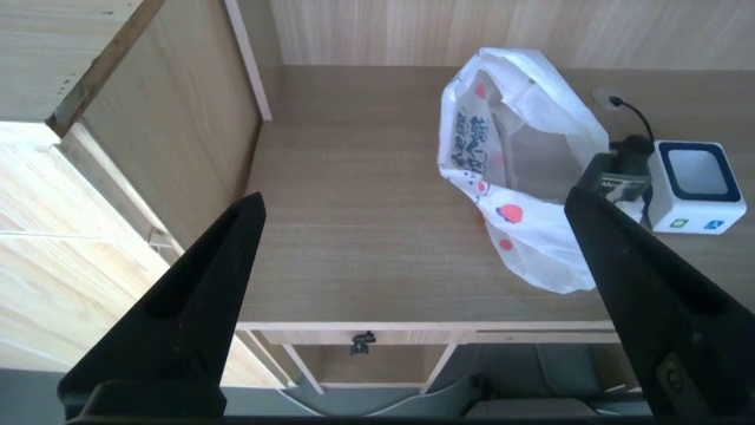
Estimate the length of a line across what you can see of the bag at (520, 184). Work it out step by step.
True size ≈ 27.7 cm
Edges: (515, 272), (529, 50)
Apparent size = √((529 - 515)² + (272 - 50)²) = 222 px
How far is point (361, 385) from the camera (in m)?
1.022
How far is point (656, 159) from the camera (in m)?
0.523
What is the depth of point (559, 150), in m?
0.591
